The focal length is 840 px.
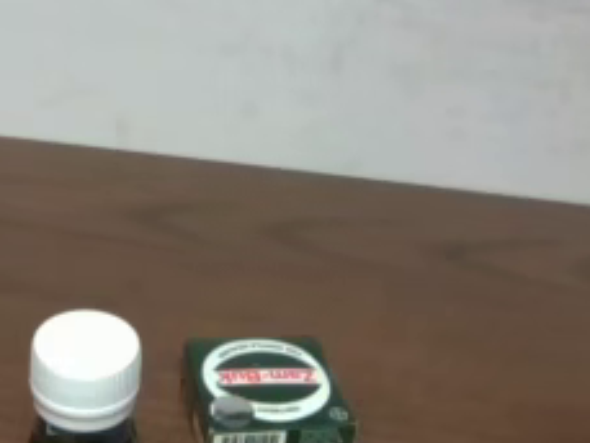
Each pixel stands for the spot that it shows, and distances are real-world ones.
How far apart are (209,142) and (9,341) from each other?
0.839 ft

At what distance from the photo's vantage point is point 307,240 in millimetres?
531

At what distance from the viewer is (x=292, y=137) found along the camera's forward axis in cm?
60.8

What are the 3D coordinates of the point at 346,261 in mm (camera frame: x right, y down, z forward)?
(30, 25, 514)

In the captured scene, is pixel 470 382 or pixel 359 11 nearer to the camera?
pixel 470 382

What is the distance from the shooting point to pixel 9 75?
1.904 ft

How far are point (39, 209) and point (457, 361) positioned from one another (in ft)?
0.879

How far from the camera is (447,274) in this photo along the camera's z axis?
0.521 m

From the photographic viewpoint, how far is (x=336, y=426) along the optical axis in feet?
1.128

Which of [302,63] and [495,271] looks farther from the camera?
[302,63]

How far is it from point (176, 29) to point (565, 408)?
341 millimetres

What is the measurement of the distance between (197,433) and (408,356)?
0.137 m

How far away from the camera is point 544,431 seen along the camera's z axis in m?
0.399

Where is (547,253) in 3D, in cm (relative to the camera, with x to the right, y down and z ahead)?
(16.3, 2.2, 56.6)

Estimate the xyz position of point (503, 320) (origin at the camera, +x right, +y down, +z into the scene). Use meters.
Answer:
(0.116, 0.057, 0.484)

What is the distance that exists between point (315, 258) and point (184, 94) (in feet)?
0.538

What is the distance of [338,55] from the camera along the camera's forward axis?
22.93 inches

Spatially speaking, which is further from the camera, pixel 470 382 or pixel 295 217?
pixel 295 217

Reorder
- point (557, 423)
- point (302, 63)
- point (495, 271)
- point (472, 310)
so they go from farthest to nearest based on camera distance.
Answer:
point (302, 63), point (495, 271), point (472, 310), point (557, 423)

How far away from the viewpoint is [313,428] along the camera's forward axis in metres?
0.341

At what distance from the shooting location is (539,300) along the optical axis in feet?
1.670

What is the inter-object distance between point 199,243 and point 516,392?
200mm

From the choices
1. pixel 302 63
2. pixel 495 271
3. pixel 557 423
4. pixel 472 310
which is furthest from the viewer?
pixel 302 63
